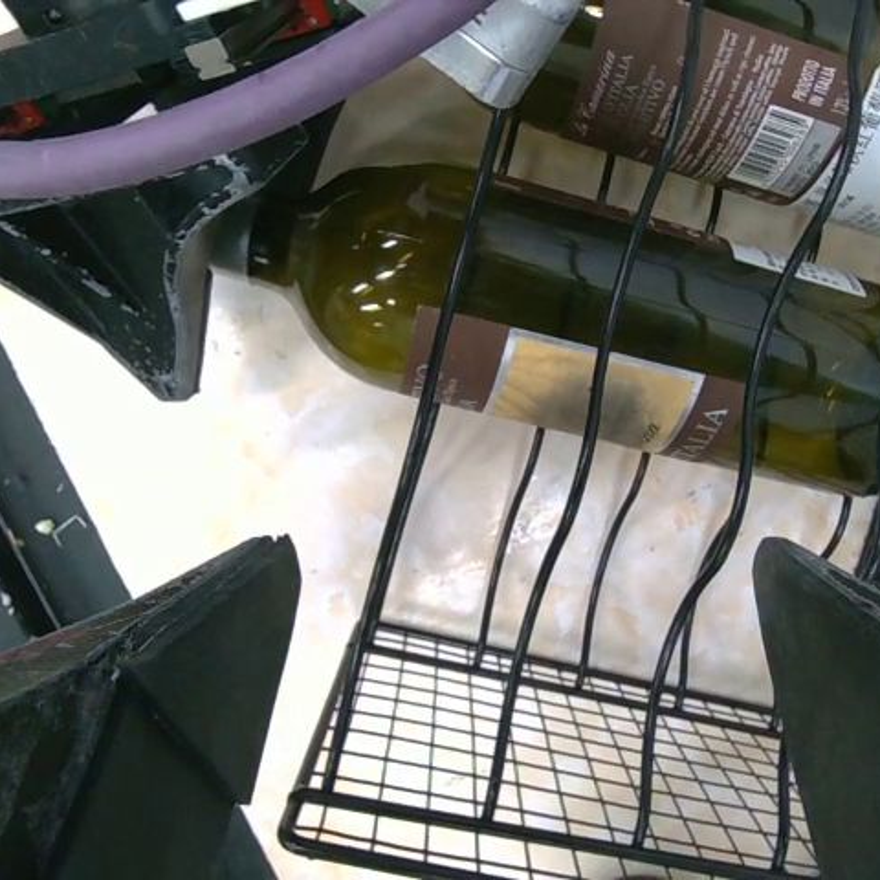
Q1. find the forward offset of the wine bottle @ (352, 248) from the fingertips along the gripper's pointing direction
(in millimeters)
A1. Something like 110 mm.

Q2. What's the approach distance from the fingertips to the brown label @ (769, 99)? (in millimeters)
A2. About 139 mm along the axis.

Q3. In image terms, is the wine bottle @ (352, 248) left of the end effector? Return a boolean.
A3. true

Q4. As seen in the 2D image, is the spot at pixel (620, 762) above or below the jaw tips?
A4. The spot at pixel (620, 762) appears below the jaw tips in the 2D image.

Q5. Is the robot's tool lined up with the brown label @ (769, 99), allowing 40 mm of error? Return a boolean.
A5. false

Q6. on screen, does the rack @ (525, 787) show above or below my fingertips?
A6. The rack @ (525, 787) appears below the fingertips in the camera image.

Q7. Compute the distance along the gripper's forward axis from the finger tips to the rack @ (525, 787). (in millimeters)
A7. Approximately 25 mm.

